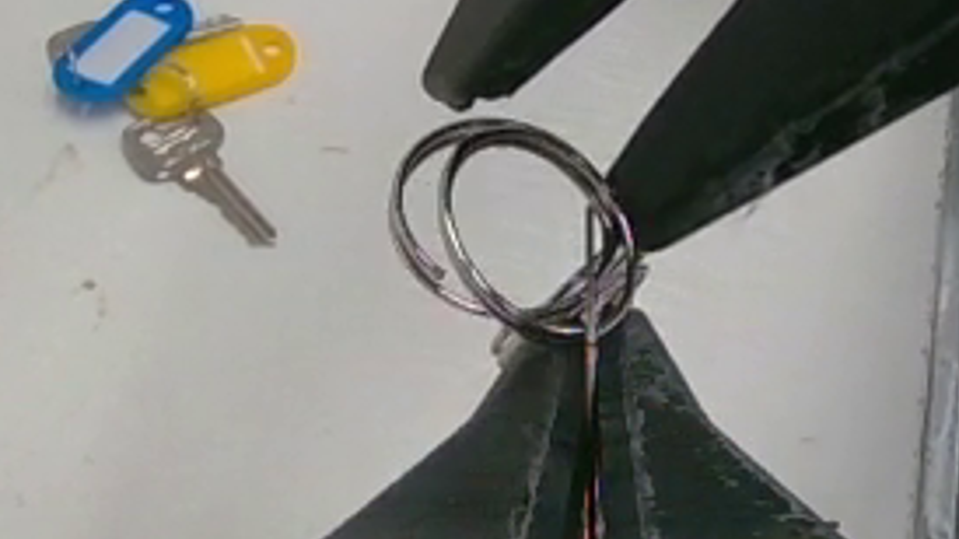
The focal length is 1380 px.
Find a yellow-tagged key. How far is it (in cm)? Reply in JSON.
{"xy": [204, 71], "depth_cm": 38.1}
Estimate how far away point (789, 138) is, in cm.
13.0
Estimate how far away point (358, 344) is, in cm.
34.5
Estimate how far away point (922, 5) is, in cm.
11.9
